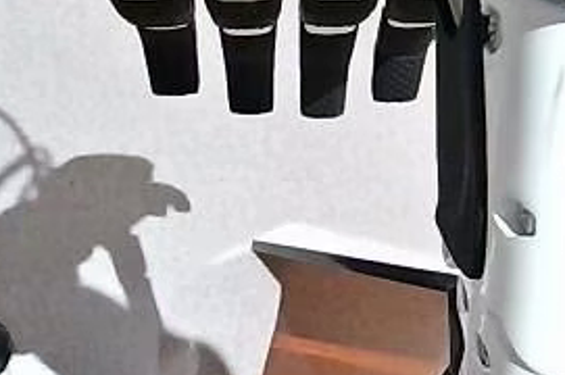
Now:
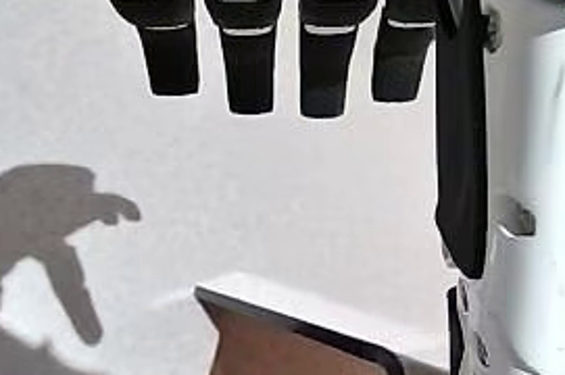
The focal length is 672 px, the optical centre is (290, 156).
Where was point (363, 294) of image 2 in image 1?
[425, 235]
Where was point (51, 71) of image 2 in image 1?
[84, 37]
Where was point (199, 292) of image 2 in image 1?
[256, 246]
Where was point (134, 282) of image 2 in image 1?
[191, 240]
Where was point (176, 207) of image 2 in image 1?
[223, 164]
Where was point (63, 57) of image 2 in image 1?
[95, 21]
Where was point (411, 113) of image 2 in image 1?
hidden
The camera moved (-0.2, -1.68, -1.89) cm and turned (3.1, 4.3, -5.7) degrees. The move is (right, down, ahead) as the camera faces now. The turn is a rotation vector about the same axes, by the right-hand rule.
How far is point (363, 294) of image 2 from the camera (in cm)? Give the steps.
Match in image 1: (425, 235)
Lens distortion: small
With the camera's turn undone = (425, 235) rotated by (-3.1, -4.3, 5.7) degrees = (364, 281)
Disparity in y = 281 - 294 = -13 px
Pixels from centre = 281 - 156 = 125 px
Depth = (focal length × move down - pixels from centre × move ahead) / disparity = (672 × (-1.68) - 125 × (-1.89)) / (-13) = (-1128.96 - (-236.25)) / (-13) = -892.71 / (-13) = 68.7 cm
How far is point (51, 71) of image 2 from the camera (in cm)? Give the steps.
Match in image 1: (84, 37)
Lens distortion: small
With the camera's turn undone = (84, 37) rotated by (-3.1, -4.3, 5.7) degrees = (41, 49)
Disparity in y = 49 - 71 = -22 px
Pixels from centre = 49 - 156 = -107 px
Depth = (focal length × move down - pixels from centre × move ahead) / disparity = (672 × (-1.68) - (-107) × (-1.89)) / (-22) = (-1128.96 - 202.23) / (-22) = -1331.19 / (-22) = 60.5 cm
